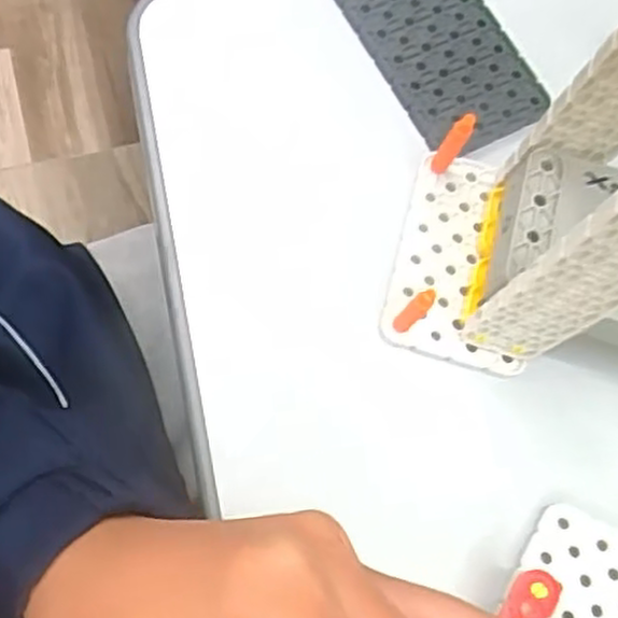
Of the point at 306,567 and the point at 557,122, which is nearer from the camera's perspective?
the point at 306,567

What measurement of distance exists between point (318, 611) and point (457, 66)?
0.22 meters

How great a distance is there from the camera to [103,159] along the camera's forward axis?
0.95m

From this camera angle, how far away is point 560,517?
265 millimetres

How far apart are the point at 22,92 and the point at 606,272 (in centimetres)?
90.1

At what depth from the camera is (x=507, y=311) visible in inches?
9.76

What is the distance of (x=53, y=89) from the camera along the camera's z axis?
3.120 ft

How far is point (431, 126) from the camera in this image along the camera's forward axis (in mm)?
303

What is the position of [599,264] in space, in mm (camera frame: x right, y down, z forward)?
(71, -11, 209)

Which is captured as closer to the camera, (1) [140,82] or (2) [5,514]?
(2) [5,514]

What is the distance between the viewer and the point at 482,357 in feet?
0.92

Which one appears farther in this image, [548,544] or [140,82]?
[140,82]

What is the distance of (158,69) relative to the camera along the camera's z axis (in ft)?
1.07

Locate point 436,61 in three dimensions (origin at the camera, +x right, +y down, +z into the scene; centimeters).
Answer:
(4.7, -9.4, 31.0)

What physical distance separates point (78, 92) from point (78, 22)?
8.7cm

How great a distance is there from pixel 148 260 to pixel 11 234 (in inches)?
3.17

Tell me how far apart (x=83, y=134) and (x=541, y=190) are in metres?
0.79

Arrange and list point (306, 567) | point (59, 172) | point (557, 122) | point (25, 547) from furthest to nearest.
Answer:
point (59, 172), point (557, 122), point (25, 547), point (306, 567)

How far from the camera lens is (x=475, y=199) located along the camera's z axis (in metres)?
0.30

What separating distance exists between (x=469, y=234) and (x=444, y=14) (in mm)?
91

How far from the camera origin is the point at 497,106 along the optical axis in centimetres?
30.9

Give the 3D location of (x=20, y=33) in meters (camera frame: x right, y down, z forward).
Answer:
(-0.381, -0.364, 1.013)

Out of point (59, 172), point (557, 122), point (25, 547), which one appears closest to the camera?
point (25, 547)
